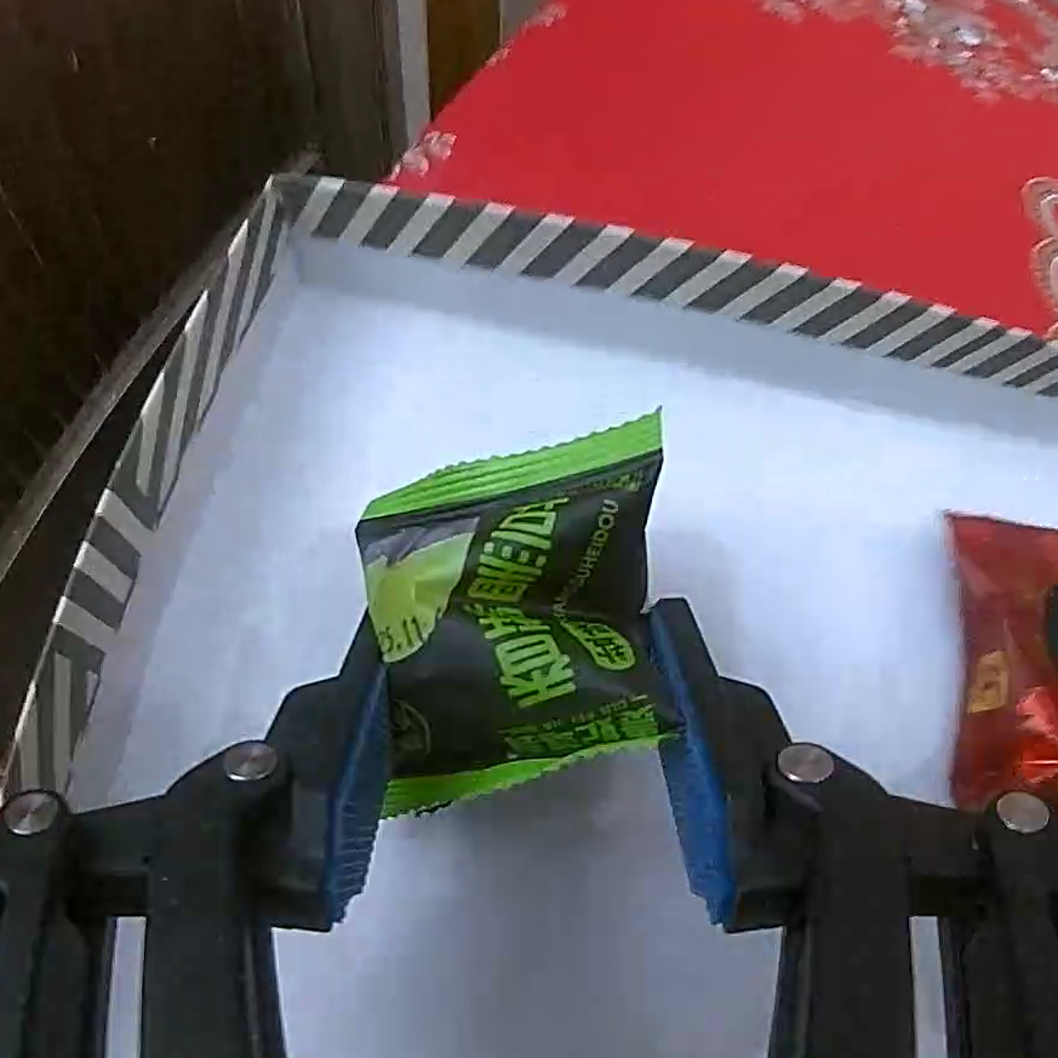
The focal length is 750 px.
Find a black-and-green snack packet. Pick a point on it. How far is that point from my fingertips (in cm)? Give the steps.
Where the fingertips would meet: at (520, 629), depth ≈ 13.1 cm
Black-and-green snack packet: at (501, 568), depth ≈ 10.4 cm
Forward = object depth − fingertip depth = 10.4 − 13.1 = -2.7 cm
Right of the fingertips ≈ -0.3 cm
Down from the fingertips ≈ -1.6 cm
Total distance = √(forward² + right² + down²) = √((-2.7)² + (-0.3)² + (-1.6)²) = 3.2 cm
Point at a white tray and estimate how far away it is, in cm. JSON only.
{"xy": [527, 1023], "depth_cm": 10.2}
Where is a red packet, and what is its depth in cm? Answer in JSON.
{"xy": [1031, 733], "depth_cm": 11.2}
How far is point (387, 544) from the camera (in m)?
0.107
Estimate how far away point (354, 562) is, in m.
0.146
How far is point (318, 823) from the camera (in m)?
0.071
